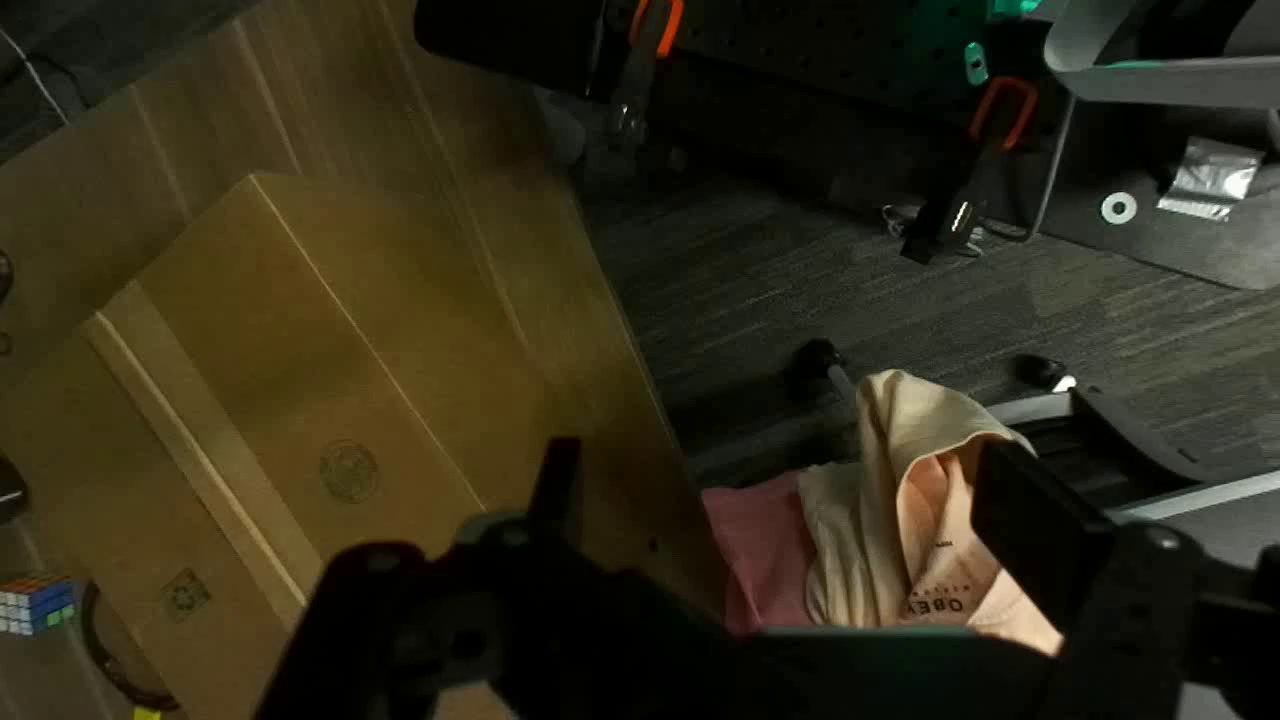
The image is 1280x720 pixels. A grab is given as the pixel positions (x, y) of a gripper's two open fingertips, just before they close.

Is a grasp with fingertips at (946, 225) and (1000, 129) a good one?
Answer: No

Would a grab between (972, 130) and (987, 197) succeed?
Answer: No

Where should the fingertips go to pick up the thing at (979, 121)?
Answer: [[945, 155], [1014, 174]]

